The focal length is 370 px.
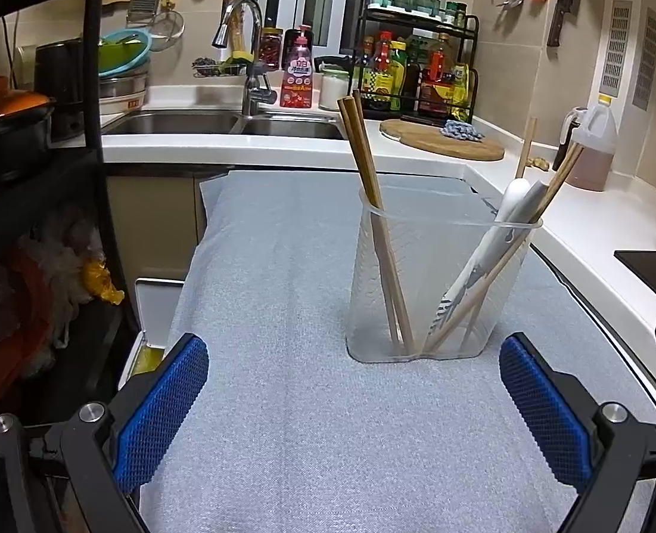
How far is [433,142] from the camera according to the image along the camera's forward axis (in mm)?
828

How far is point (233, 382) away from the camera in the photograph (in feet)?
0.984

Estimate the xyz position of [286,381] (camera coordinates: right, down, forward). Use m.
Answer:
(-0.037, 0.100, 0.308)

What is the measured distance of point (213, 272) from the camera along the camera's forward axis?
43.2cm

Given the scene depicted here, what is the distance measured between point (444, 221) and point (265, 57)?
1118 millimetres

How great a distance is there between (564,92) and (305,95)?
0.815 meters

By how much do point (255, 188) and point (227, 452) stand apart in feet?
1.622

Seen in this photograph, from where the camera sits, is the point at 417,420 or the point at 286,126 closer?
the point at 417,420

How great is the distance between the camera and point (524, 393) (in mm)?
93

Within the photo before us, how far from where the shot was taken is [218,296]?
15.52 inches

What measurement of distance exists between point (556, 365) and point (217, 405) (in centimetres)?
33.8

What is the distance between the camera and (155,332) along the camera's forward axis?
907 mm

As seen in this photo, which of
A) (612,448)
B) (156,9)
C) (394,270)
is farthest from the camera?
(156,9)

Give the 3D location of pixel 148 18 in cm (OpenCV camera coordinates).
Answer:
(-64.9, -83.2, 94.3)

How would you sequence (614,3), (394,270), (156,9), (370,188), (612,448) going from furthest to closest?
(156,9) > (614,3) > (394,270) > (370,188) > (612,448)

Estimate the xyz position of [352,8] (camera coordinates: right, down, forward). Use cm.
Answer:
(7.4, -93.3, 108.7)

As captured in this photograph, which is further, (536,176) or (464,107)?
(464,107)

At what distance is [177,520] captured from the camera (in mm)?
188

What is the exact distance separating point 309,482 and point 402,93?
1.159 metres

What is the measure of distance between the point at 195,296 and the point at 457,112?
1.056 m

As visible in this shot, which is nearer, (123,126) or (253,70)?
(123,126)

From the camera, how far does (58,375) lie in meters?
0.581

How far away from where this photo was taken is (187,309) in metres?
0.375
